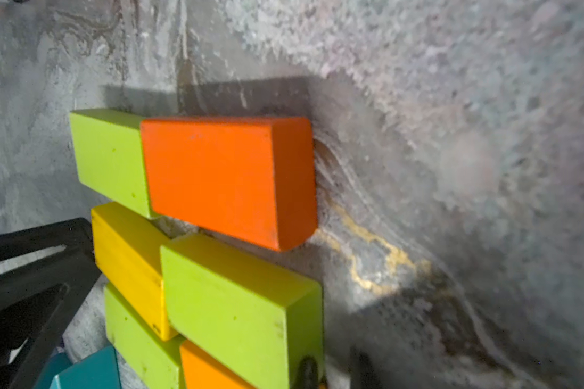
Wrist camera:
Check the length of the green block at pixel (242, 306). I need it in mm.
Maybe 60 mm.
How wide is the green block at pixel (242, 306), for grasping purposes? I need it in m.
It measures about 0.033 m.
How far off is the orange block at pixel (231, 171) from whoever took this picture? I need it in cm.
The orange block at pixel (231, 171) sits about 8.6 cm away.
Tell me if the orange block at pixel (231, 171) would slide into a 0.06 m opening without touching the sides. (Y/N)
Y.
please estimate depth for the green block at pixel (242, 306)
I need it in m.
It's about 0.095 m away.
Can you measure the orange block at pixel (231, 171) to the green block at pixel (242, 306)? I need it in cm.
3.4 cm
